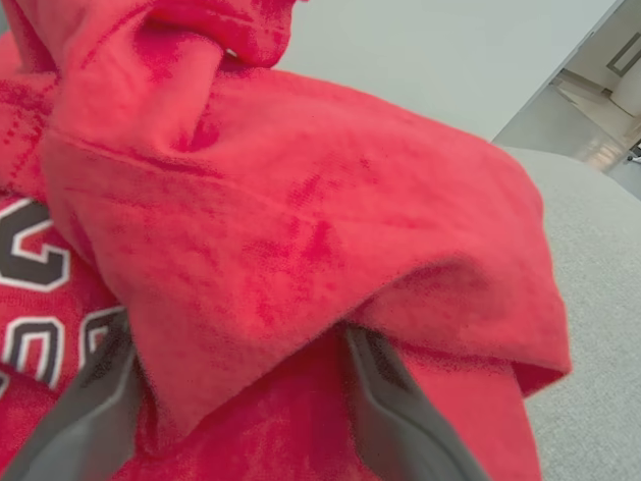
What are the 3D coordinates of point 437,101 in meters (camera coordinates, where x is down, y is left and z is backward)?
(-0.238, -0.198, -0.935)

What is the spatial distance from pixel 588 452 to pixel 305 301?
0.246 meters

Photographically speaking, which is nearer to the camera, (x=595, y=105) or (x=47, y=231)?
(x=47, y=231)

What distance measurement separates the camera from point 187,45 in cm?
9.9

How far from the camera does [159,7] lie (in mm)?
95

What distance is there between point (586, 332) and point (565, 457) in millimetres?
127

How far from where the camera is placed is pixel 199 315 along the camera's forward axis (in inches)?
3.22

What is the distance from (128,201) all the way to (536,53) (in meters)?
1.042

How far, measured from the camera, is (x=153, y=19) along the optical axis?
0.318 ft

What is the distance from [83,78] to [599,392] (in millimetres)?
328

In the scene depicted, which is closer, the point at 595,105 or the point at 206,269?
the point at 206,269

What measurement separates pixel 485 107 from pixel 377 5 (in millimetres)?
405

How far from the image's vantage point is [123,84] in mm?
87

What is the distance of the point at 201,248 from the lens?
8.3cm

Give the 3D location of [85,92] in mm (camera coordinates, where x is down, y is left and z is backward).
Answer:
(-26, 41, -83)

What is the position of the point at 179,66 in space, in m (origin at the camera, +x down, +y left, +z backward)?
(-0.033, 0.027, -0.095)

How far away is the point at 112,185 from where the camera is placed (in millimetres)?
82

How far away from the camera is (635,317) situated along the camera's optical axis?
427mm

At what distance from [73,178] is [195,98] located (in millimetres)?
27

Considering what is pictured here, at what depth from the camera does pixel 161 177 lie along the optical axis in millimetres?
82
